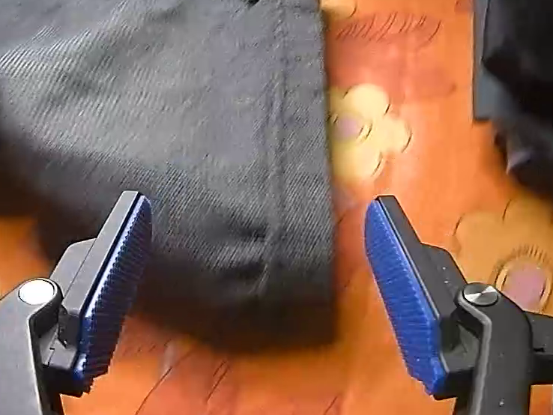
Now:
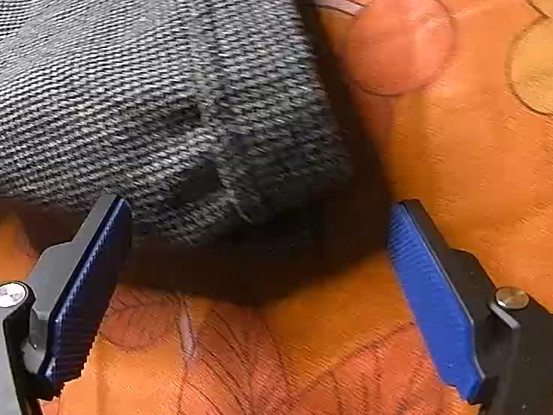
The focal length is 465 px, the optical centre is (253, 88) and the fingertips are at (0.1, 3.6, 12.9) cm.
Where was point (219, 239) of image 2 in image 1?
[232, 308]
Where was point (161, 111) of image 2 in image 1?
[240, 222]
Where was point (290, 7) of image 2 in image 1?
[331, 195]
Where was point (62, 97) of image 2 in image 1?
[166, 181]
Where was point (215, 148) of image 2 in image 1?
[265, 259]
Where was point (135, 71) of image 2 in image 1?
[226, 191]
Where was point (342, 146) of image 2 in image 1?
[329, 284]
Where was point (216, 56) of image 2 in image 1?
[281, 209]
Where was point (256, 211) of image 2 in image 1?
[268, 300]
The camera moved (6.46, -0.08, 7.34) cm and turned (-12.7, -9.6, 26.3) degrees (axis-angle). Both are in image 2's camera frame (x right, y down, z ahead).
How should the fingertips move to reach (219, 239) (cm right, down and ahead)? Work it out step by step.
In image 1: (232, 308)
Lens distortion: large, but it has little effect on this depth
With the camera's turn undone = (232, 308) rotated by (12.7, 9.6, -26.3) degrees = (379, 169)
Disparity in x = 379 - 219 = 160 px
Pixels from centre = 379 - 253 = 126 px
Depth = (focal length * move right - pixels from centre * move ahead) / disparity = (465 * 6.46 - 126 * 7.34) / 160 = (3003.9 - 924.84) / 160 = 2079.06 / 160 = 13.0 cm
Right of the camera: about -1.0 cm
Down from the camera: about 4.4 cm
From the fingertips = (right, down, depth) - fingertips = (-1.0, 4.4, 13.0) - (0.1, 3.6, 12.9) = (-1.1, 0.8, 0.1) cm
Between the fingers? yes
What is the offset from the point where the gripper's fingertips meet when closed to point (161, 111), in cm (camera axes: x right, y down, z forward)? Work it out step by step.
In image 1: (240, 222)
Lens distortion: small
With the camera's turn undone = (240, 222) rotated by (12.7, 9.6, -26.3) degrees = (352, 95)
Disparity in x = 352 - 161 = 191 px
Pixels from centre = 352 - 253 = 99 px
Depth = (focal length * move right - pixels from centre * move ahead) / disparity = (465 * 6.46 - 99 * 7.34) / 191 = (3003.9 - 726.66) / 191 = 2277.24 / 191 = 11.9 cm
Right of the camera = (x - centre x) * depth / focal length = (161 - 253) * 11.9 / 465 = -2.4 cm
Down from the camera = (y - centre y) * depth / focal length = (111 - 88) * 11.9 / 465 = 0.6 cm
From the fingertips = (right, down, depth) - fingertips = (-2.4, 0.6, 11.9) - (0.1, 3.6, 12.9) = (-2.5, -3.0, -1.0) cm
Between the fingers? no
